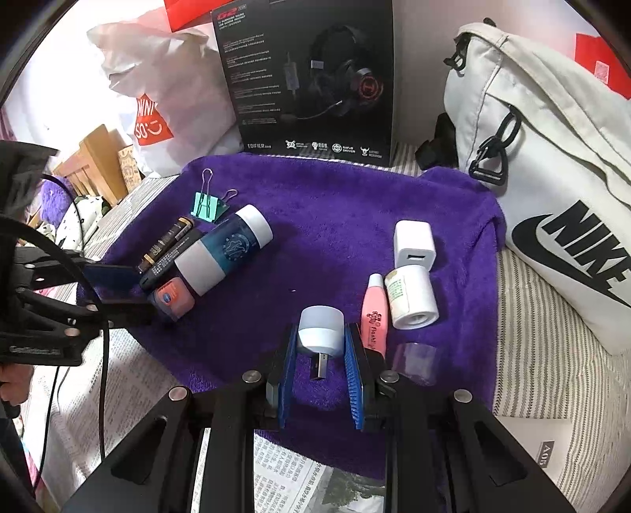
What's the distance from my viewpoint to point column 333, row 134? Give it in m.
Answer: Estimated at 0.256 metres.
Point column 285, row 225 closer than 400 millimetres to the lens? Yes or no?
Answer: yes
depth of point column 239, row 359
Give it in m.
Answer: Its depth is about 0.145 metres.
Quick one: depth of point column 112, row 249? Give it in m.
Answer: Maybe 0.183 metres.
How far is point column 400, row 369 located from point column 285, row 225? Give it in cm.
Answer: Looks like 15.4 centimetres.
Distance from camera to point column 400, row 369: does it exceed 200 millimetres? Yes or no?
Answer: no
